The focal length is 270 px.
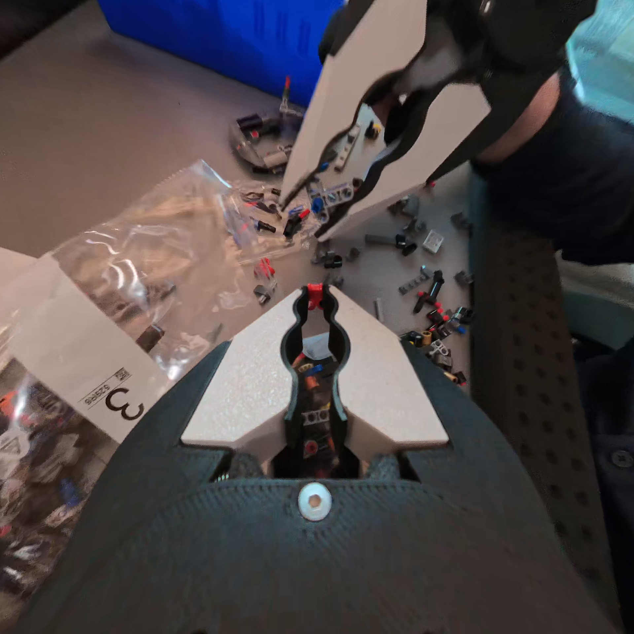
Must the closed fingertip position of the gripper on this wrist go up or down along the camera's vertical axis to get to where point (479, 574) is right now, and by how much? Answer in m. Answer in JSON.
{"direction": "down", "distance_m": 0.055}

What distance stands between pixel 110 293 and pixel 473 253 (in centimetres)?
32.0

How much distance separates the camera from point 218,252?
0.748ft

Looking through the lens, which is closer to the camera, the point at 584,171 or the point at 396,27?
the point at 396,27

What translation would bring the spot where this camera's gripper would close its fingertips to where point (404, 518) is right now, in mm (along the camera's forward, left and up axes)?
(-105, -15, -51)

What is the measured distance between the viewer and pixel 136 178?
239 mm

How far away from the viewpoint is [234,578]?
0.041 m

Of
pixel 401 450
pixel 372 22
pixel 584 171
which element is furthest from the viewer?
pixel 584 171

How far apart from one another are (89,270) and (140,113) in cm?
21.7

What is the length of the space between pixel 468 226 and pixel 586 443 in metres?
0.225

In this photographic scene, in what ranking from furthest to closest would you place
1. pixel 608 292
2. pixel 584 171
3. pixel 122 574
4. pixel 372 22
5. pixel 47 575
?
pixel 608 292, pixel 584 171, pixel 47 575, pixel 372 22, pixel 122 574

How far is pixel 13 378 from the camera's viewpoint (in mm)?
140

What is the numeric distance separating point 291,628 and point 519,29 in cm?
20.0

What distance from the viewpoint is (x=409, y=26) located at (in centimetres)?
11.0

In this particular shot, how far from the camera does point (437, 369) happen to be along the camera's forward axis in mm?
83

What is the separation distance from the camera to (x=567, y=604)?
41 millimetres

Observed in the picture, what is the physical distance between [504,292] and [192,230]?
0.888 feet

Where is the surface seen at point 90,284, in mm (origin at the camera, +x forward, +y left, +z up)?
(152, 129, 19)

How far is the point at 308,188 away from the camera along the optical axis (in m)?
0.138

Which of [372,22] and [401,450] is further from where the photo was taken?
[372,22]

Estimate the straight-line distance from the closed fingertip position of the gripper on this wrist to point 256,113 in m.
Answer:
0.275

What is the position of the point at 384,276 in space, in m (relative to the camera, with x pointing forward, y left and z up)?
(0.255, -0.065, 0.038)

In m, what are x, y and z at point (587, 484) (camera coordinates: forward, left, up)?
(0.196, -0.199, -0.124)

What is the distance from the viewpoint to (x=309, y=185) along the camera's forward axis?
0.454 ft

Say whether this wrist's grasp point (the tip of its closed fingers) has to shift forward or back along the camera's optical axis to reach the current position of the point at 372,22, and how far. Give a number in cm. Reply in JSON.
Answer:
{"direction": "back", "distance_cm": 4.4}

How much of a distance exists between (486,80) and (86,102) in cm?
34.8
